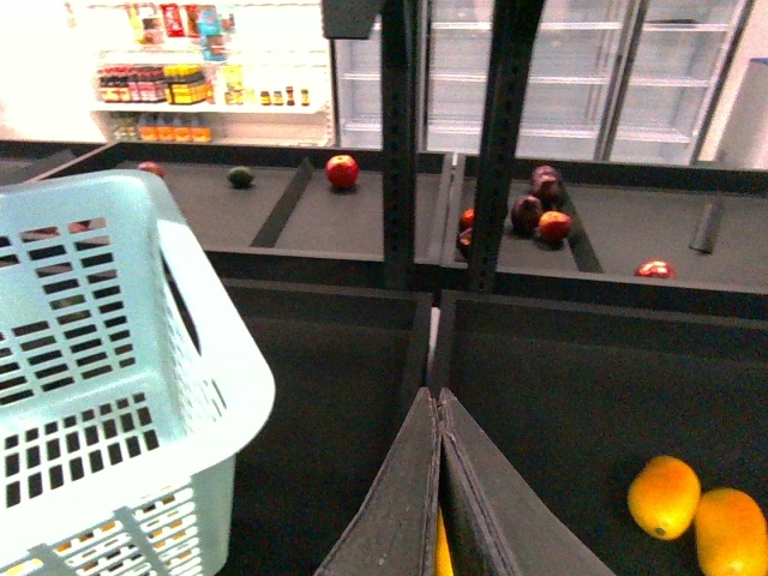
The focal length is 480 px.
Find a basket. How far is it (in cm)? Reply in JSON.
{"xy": [126, 423], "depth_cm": 44.0}
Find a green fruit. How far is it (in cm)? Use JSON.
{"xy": [241, 177], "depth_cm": 136.8}
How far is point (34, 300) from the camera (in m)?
0.350
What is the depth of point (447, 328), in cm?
75.6
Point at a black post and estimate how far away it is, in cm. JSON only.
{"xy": [396, 53], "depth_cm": 64.5}
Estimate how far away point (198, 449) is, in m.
0.179
